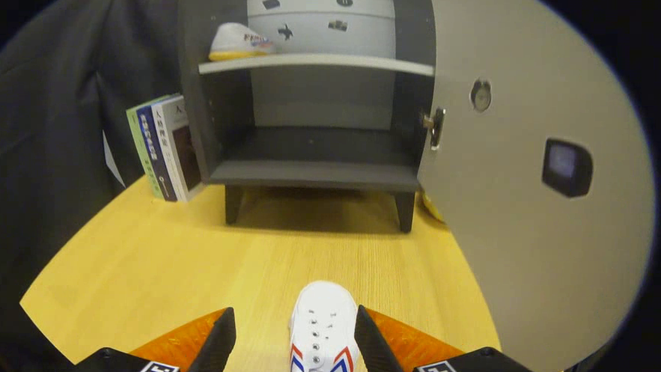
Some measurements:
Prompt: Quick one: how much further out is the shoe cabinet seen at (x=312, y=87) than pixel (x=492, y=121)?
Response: About 39.2 cm.

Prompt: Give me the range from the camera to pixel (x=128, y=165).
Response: About 69.2 cm.

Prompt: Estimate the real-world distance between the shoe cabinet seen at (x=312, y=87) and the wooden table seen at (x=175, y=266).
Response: About 54.1 cm.

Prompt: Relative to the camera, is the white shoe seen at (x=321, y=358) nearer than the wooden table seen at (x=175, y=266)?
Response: Yes.

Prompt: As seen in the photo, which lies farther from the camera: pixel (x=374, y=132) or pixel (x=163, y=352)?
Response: Pixel (x=374, y=132).

